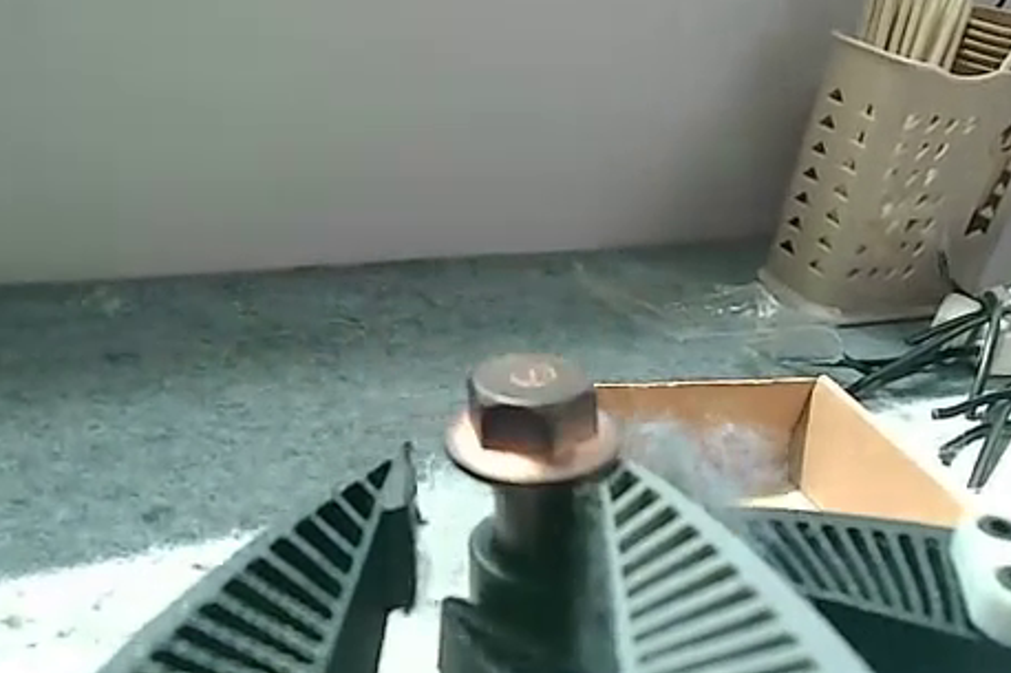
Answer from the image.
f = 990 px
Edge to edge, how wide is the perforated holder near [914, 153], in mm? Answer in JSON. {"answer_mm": 137}
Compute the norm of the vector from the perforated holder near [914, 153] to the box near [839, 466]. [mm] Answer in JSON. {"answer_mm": 234}
